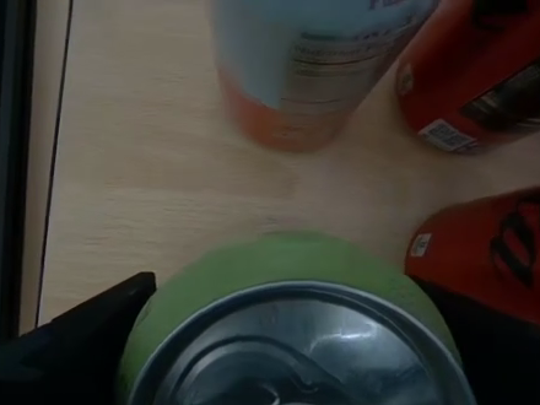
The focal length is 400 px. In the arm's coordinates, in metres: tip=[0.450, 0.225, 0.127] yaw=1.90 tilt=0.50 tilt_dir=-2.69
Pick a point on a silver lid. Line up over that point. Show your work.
Silver lid: pixel (297, 361)
Going straight down, the gripper lands at: (281, 293)
Gap right in the picture ≈ 0.002 m
Gap up in the picture ≈ -0.010 m
Picture right, in the arm's axes = (cos(yaw), sin(yaw)) = (cos(1.90), sin(1.90)) = (-0.323, 0.946)
Picture up, in the arm's axes = (-sin(yaw), cos(yaw)) = (-0.946, -0.323)
Move = gap right × picture right + gap up × picture up = 0.002 × (-0.323, 0.946) + (-0.010) × (-0.946, -0.323) = (0.009, 0.005) m
Target = tip + move = (0.450, 0.225) + (0.009, 0.005) = (0.459, 0.230) m
Length of the move = √(0.009² + 0.005²) = 0.010 m
Already lined up (within 0.02 m)? 0.010 < 0.02, so yes
